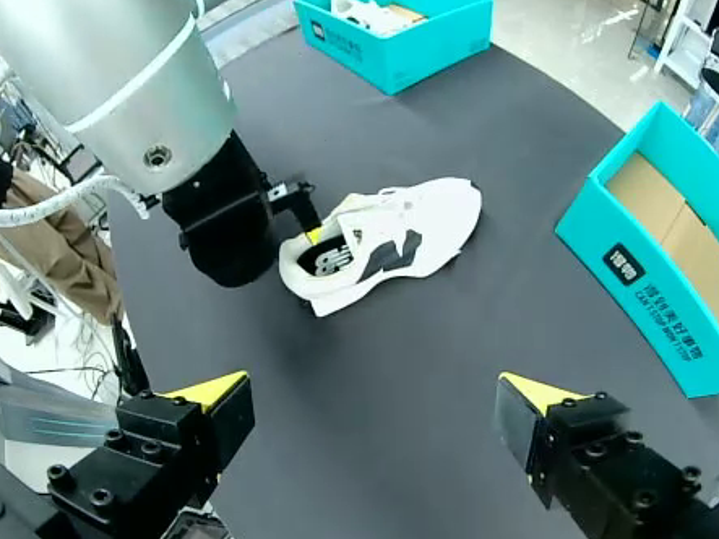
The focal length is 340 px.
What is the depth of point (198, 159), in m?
0.176
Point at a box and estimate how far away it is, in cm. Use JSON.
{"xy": [400, 59], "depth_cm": 55.7}
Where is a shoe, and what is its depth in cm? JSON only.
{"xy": [395, 232], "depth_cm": 41.9}
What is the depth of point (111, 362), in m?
1.281
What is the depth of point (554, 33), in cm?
188.1
